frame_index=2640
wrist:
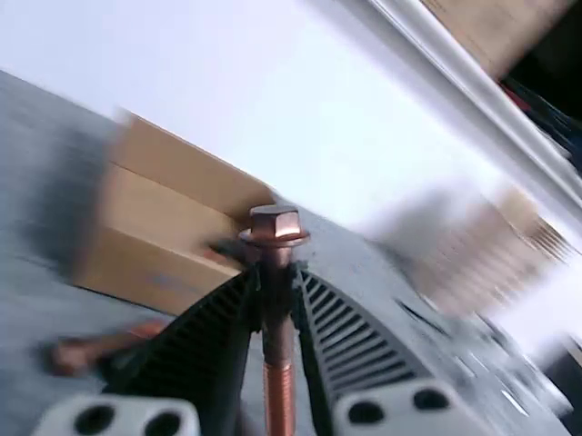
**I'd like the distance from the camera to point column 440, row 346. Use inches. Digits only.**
20.4

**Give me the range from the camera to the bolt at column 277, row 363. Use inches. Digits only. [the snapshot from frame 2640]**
4.8

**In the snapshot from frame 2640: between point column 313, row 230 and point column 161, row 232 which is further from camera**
point column 313, row 230

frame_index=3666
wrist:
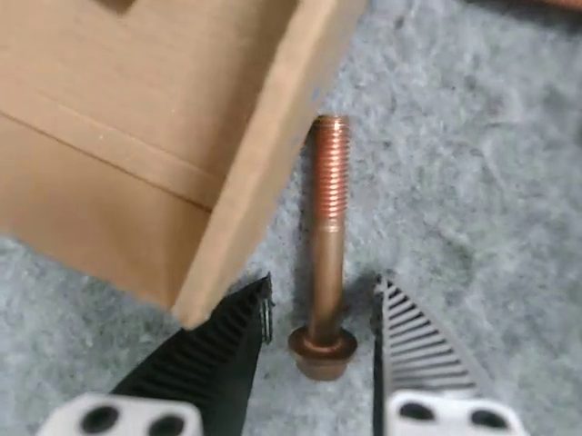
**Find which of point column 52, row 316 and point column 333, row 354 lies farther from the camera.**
point column 52, row 316

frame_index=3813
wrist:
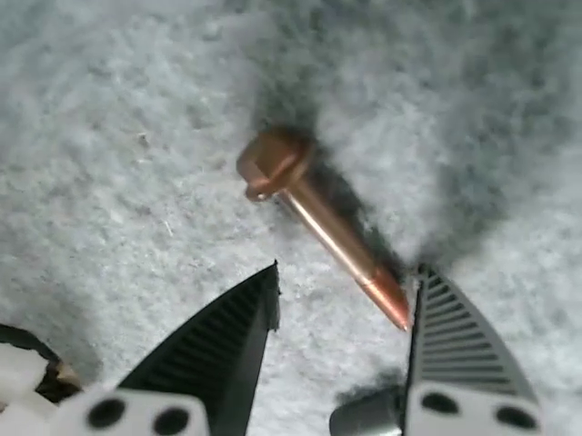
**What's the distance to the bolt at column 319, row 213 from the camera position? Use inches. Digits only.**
4.4

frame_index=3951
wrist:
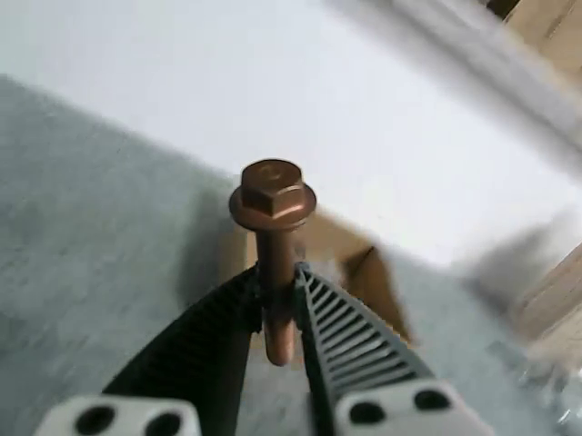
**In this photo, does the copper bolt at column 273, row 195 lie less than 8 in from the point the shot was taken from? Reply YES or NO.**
YES

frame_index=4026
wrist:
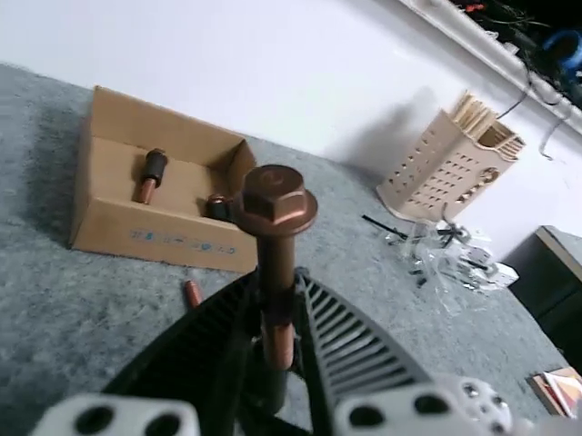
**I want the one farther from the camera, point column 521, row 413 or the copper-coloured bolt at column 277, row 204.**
point column 521, row 413

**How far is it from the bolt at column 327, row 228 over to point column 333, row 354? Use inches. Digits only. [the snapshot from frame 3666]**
1.5

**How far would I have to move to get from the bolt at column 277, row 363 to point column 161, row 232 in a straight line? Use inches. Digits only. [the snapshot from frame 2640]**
9.3

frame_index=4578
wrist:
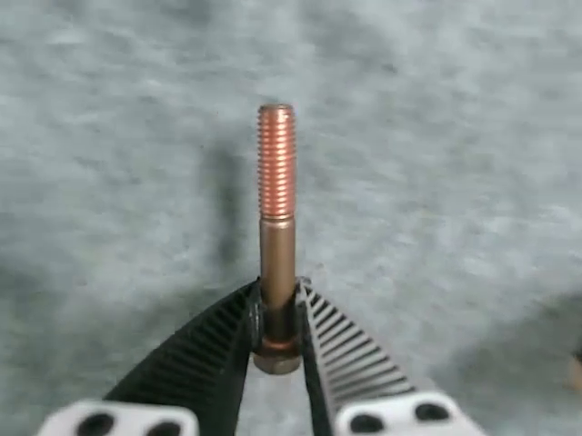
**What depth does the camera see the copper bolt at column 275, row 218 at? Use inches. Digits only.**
4.2

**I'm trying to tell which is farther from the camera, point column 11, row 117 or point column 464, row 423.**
point column 11, row 117

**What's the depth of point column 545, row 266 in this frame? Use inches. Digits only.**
5.9

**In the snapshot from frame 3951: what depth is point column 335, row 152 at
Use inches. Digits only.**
18.6

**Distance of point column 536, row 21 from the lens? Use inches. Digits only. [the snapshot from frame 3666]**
3.7

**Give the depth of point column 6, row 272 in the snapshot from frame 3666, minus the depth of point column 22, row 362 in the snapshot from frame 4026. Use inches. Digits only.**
-3.0

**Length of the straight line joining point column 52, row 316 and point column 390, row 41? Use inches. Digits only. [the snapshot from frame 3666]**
5.6

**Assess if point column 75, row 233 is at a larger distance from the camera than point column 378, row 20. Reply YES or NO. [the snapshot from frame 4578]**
YES

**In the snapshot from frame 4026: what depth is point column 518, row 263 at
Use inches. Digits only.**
48.3

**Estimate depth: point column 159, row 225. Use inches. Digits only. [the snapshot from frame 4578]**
5.4

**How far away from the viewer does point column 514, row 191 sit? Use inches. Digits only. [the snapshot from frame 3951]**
20.9

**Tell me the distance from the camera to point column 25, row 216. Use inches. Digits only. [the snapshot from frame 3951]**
10.7

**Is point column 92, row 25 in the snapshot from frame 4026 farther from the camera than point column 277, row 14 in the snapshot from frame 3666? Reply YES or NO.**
YES

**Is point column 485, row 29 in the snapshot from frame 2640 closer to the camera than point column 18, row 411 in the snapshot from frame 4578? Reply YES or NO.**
NO

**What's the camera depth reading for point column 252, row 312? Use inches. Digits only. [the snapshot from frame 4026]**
4.4

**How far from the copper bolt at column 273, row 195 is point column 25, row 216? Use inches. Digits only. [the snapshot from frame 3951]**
9.7

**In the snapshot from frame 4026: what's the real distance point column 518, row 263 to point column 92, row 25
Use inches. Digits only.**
49.0

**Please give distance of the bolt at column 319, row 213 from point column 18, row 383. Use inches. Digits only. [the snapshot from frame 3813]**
7.2

